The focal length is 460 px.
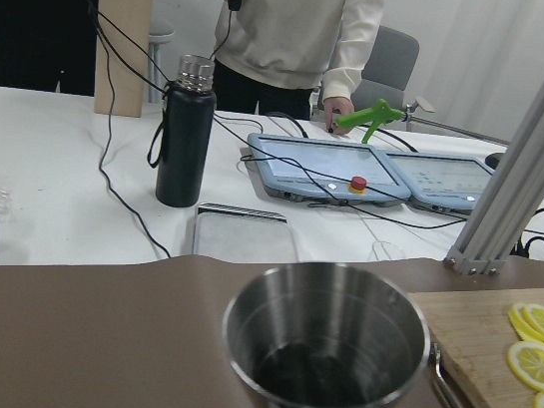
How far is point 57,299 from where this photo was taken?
38.1cm

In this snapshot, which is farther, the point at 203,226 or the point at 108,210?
the point at 108,210

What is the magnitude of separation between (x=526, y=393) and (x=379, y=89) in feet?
6.449

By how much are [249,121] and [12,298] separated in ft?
2.655

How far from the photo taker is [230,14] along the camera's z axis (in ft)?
4.064

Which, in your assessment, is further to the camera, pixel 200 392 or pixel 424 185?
pixel 424 185

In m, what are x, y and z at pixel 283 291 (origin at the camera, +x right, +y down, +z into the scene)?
(0.005, 0.035, 0.187)

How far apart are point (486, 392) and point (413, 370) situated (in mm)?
275

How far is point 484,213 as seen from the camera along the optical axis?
1.686 ft

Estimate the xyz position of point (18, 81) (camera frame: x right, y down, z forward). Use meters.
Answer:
(-0.679, -0.329, 1.250)

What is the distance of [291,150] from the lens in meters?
0.955

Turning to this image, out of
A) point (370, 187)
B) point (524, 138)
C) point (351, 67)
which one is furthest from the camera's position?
point (351, 67)

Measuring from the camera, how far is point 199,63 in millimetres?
641

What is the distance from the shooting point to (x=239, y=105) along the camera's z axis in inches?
54.41

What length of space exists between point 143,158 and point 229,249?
1.102 feet

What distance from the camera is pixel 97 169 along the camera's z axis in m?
0.779

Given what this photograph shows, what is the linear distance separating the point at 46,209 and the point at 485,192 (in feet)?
1.867

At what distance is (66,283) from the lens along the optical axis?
0.398 metres

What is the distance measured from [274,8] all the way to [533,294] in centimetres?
95.9

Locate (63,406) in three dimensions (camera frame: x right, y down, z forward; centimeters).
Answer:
(-13.7, 13.3, 30.5)

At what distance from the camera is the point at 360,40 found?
1183 mm

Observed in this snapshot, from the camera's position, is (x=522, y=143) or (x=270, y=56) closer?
(x=522, y=143)

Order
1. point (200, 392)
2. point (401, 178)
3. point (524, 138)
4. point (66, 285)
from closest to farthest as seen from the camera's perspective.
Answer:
point (200, 392) → point (66, 285) → point (524, 138) → point (401, 178)
